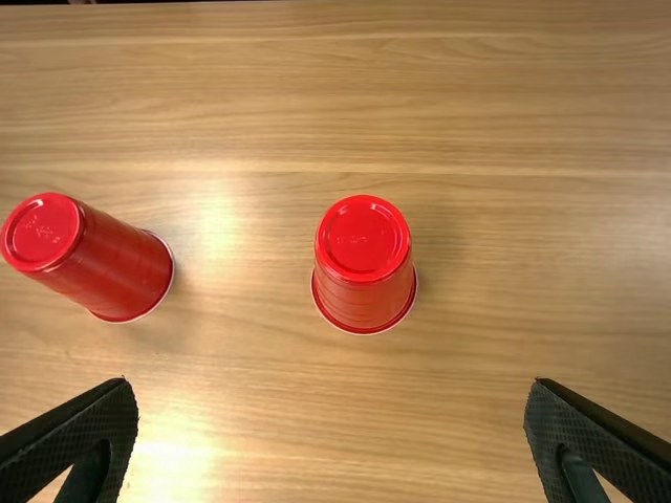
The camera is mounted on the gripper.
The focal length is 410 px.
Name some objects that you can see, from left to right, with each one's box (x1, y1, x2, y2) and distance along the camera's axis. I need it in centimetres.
red plastic cup: [0, 193, 174, 323], 33.2 cm
red plastic cup: [311, 195, 417, 334], 25.8 cm

